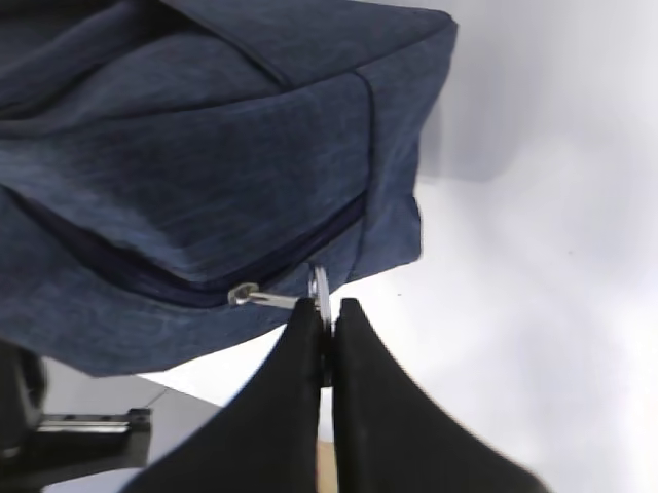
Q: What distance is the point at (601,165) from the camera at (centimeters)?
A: 25.4 cm
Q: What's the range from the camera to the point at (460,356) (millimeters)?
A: 355 mm
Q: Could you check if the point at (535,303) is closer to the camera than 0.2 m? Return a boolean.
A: false
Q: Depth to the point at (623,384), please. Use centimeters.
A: 29.7 cm
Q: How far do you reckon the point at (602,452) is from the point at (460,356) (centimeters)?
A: 10.3 cm
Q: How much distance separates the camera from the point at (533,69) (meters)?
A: 0.255 m
